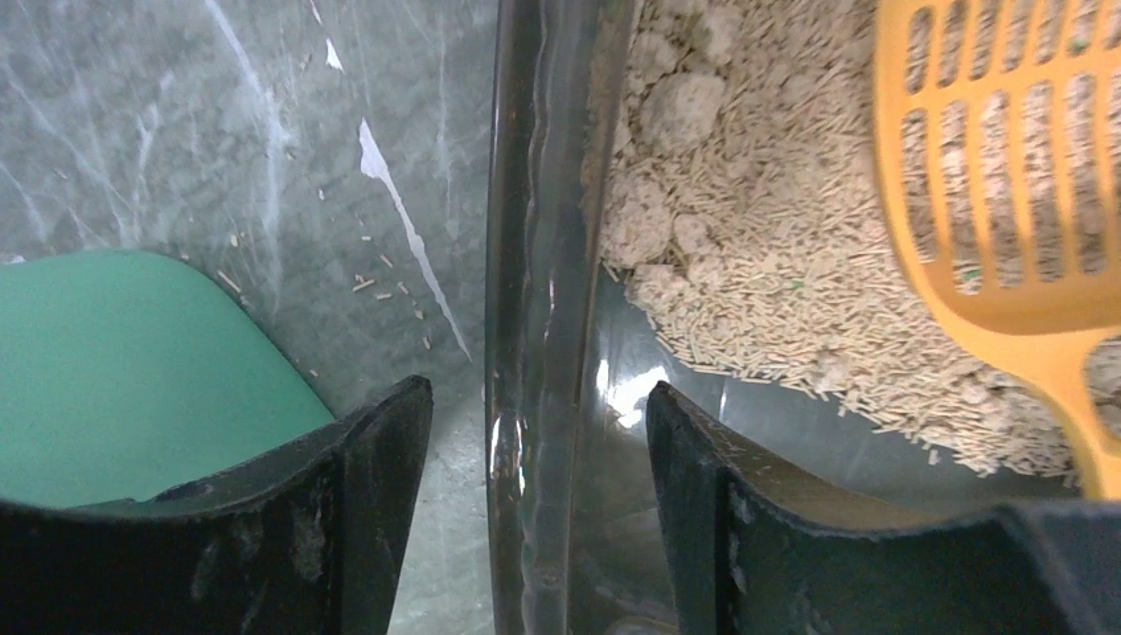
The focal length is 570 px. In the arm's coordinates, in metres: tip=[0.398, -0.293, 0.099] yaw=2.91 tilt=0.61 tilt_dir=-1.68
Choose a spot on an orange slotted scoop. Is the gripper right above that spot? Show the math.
Orange slotted scoop: pixel (1033, 324)
Where the gripper would land: (535, 388)
Error right in the image ≈ 0.130 m
Error up in the image ≈ 0.017 m
Image right, in the arm's axes = (cos(yaw), sin(yaw)) = (cos(2.91), sin(2.91)) = (-0.973, 0.230)
Image up, in the arm's axes = (-sin(yaw), cos(yaw)) = (-0.230, -0.973)
Move = error right × image right + error up × image up = 0.130 × (-0.973, 0.230) + 0.017 × (-0.230, -0.973) = (-0.130, 0.013) m
Target = tip + move = (0.398, -0.293) + (-0.130, 0.013) = (0.268, -0.280) m
Distance to move = √((-0.130)² + 0.013²) = 0.131 m
Lined up (within 0.02 m)? 0.131 ≥ 0.02, so no
